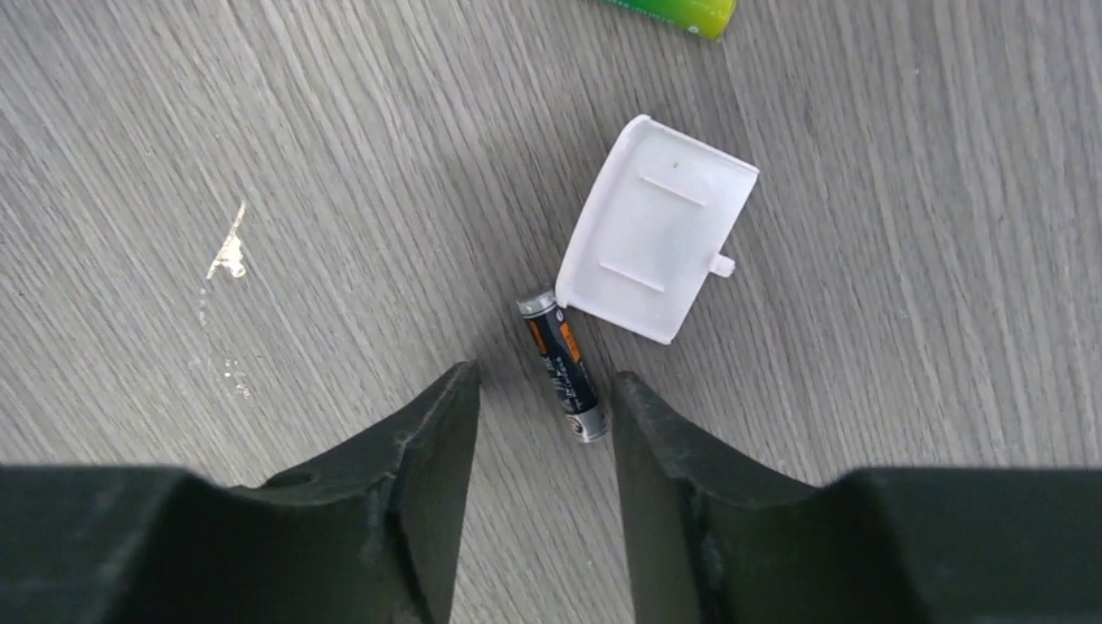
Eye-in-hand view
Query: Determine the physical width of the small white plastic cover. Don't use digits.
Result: Four centimetres
